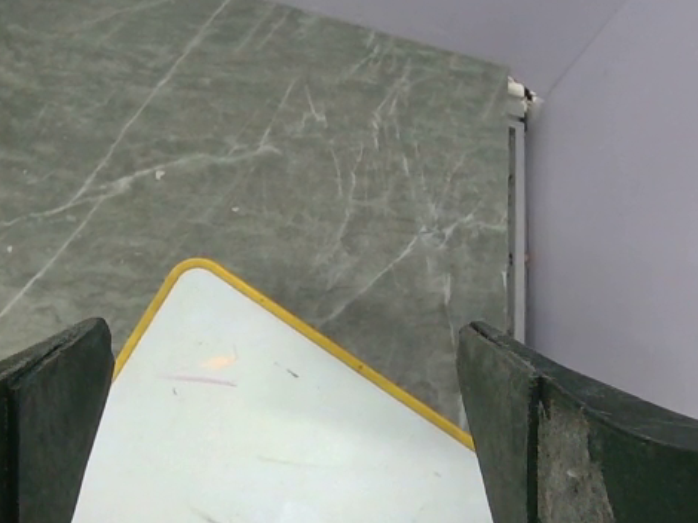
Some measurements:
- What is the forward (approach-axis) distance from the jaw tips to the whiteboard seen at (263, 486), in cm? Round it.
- 4cm
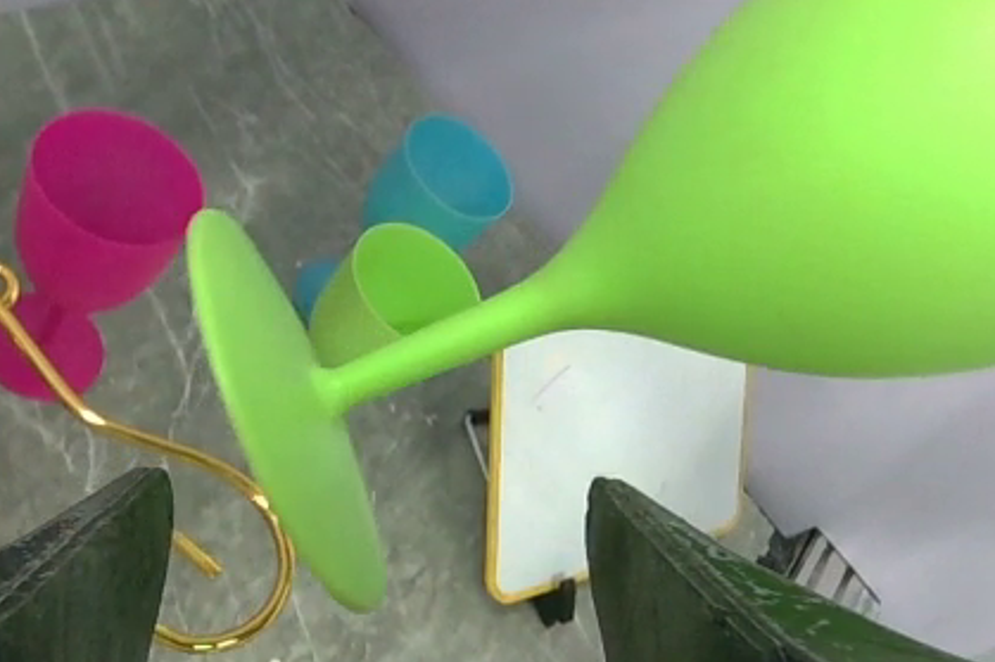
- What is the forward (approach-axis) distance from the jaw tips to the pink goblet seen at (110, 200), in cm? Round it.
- 31cm
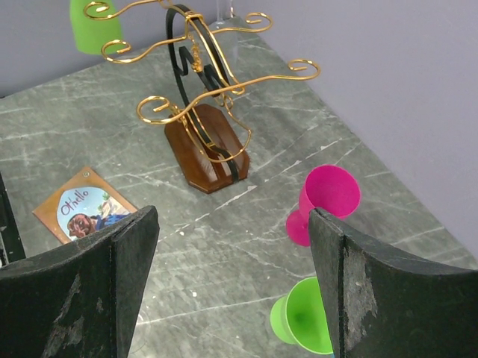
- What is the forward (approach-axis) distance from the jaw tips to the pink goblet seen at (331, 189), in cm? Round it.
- 20cm
